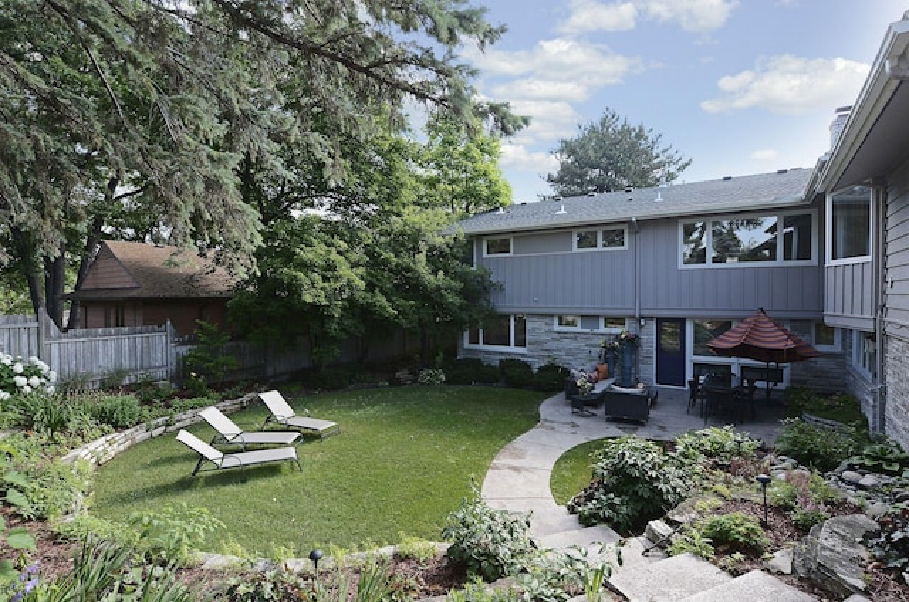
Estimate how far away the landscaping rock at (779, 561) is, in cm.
322.9
